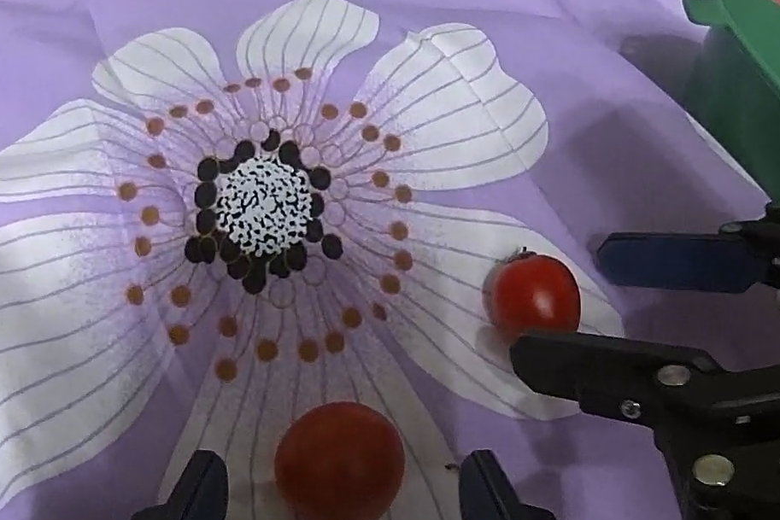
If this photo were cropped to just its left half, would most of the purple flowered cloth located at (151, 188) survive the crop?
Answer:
yes
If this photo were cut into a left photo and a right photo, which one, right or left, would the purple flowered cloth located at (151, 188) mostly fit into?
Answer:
left
